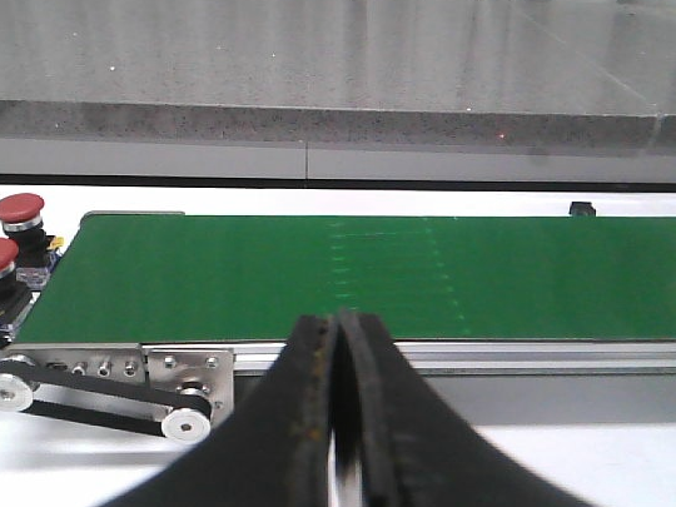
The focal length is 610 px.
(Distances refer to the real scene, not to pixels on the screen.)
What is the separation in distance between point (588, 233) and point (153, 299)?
0.331 meters

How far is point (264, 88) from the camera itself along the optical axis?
66.8 cm

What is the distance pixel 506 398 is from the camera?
17.08 inches

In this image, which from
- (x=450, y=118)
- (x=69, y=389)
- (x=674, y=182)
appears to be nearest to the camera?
(x=69, y=389)

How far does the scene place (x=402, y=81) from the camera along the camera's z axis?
27.80 inches

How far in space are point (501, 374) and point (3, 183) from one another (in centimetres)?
55.8

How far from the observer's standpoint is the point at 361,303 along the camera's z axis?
40.1cm

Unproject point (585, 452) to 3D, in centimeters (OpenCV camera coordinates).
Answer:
(15.6, 12.5, 39.9)

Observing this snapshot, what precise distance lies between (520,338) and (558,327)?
0.029m

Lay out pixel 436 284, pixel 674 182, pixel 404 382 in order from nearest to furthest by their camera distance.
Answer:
1. pixel 404 382
2. pixel 436 284
3. pixel 674 182

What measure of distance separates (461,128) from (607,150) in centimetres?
16.3

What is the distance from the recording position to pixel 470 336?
37.9 centimetres

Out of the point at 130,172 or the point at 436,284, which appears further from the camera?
the point at 130,172

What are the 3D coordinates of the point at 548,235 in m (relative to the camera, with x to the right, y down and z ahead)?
(0.164, -0.014, 0.480)

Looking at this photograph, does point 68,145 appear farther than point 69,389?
Yes

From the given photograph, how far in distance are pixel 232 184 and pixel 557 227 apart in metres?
0.352

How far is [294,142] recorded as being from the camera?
0.646 metres

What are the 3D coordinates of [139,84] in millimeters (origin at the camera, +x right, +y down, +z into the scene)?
(-215, -183, 658)

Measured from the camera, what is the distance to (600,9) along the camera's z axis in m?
1.139

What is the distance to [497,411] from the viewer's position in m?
0.424

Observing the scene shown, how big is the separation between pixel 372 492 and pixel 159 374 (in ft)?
1.047

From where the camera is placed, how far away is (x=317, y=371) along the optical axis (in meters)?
0.095
